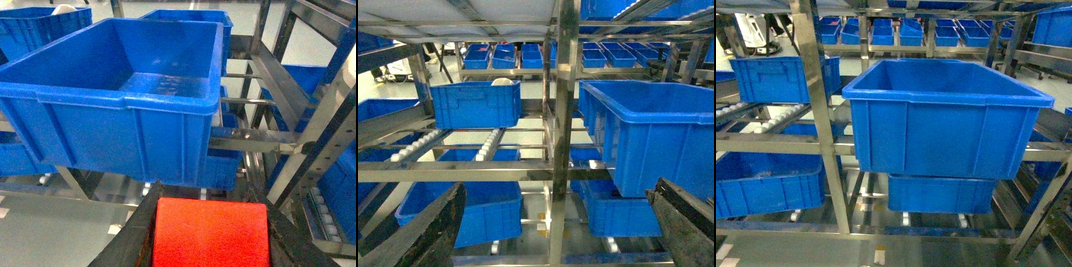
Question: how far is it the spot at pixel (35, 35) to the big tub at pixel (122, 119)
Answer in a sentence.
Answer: I get 0.706 m.

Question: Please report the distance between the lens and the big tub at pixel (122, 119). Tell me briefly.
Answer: Depth: 0.302 m.

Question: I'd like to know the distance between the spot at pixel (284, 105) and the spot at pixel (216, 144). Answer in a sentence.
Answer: It's about 0.287 m.

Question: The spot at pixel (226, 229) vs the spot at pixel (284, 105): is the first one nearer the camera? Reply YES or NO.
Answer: YES

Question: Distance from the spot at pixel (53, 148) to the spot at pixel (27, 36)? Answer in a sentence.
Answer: That's roughly 0.622 m.

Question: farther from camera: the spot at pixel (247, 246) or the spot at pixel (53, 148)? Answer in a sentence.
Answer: It's the spot at pixel (53, 148).

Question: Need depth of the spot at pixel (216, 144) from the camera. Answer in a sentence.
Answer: The spot at pixel (216, 144) sits about 0.507 m away.

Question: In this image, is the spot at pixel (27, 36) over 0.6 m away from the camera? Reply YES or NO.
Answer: YES

